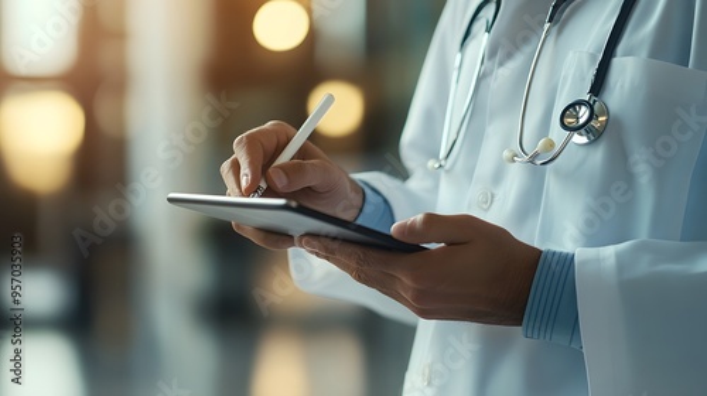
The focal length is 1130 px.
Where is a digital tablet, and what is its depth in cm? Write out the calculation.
Location: (286, 218)
Edge pixels: (167, 195), (424, 249)
Apparent size = √((424 - 167)² + (249 - 195)²) = 263 px
Actual size ≈ 22.3 cm
Distance from the camera = focal length × actual size / apparent size = 1130 × 22.3 / 263 = 95.8 cm
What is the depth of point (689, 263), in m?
1.008
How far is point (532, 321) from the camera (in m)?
1.031
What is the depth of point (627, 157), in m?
1.067
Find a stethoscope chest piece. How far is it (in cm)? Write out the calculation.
Location: (584, 119)
Edge pixels: (564, 129), (607, 109)
Apparent size = √((607 - 564)² + (129 - 109)²) = 47 px
Actual size ≈ 4.4 cm
Distance from the camera = focal length × actual size / apparent size = 1130 × 4.4 / 47 = 105.8 cm
